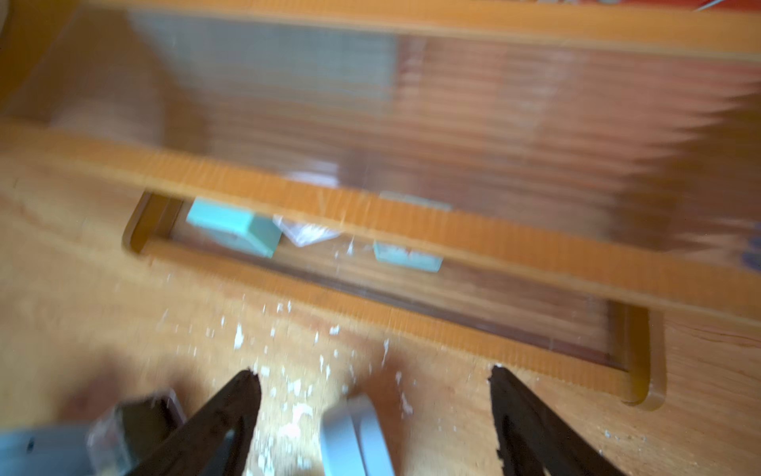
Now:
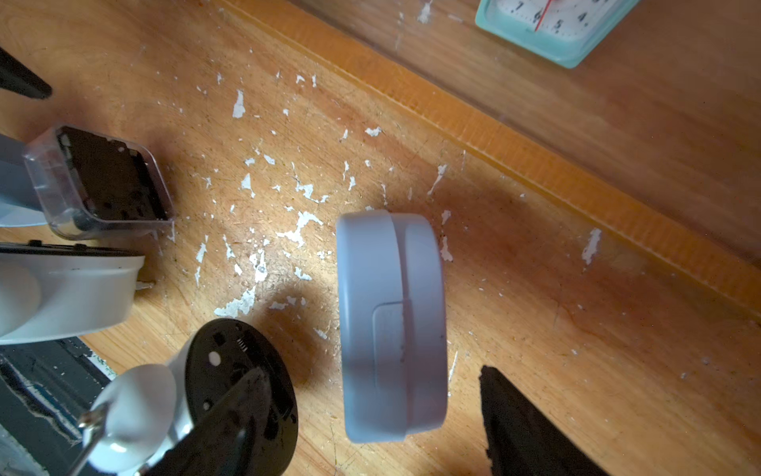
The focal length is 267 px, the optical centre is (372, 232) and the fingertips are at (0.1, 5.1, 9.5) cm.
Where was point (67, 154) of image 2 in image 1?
[122, 429]
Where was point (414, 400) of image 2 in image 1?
out of view
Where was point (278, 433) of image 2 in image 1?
out of view
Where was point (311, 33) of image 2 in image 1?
[283, 286]
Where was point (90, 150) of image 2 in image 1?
[135, 417]
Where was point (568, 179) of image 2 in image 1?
[459, 336]
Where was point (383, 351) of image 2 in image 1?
out of view
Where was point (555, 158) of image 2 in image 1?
[447, 325]
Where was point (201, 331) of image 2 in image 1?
out of view
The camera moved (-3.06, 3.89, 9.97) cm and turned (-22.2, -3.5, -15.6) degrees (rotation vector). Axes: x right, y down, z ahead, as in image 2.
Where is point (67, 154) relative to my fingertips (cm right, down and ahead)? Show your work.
Same point in image 1: (122, 429)
Lens distortion: small
Corrected for the turn = (122, 429) rotated by (22.2, 3.5, 15.6) degrees = (157, 240)
Shift in x = 157 - 67 = 90 px
Pixels from centre = 157 - 372 = -215 px
Depth = (focal length × move right - pixels from centre × move ahead) / shift = (267 × (-3.06) - (-215) × 9.97) / 90 = (-817.02 - (-2143.55)) / 90 = 1326.53 / 90 = 14.7 cm
Right of the camera ≈ -16.9 cm
Down from the camera ≈ -4.0 cm
Offset = (right, down, depth) - fingertips = (-16.9, -4.0, 14.7) - (0.1, 5.1, 9.5) = (-17.0, -9.1, 5.2) cm
Would the fingertips close on that exact spot? no
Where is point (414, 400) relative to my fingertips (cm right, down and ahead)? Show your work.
Same point in image 1: out of view, so can't triangulate
Depth ≈ 9.5 cm
Right of the camera ≈ 1.5 cm
Down from the camera ≈ 5.6 cm
Offset = (right, down, depth) - fingertips = (1.5, 5.6, 9.5) - (0.1, 5.1, 9.5) = (1.4, 0.5, 0.0) cm
Would the fingertips close on that exact spot? yes
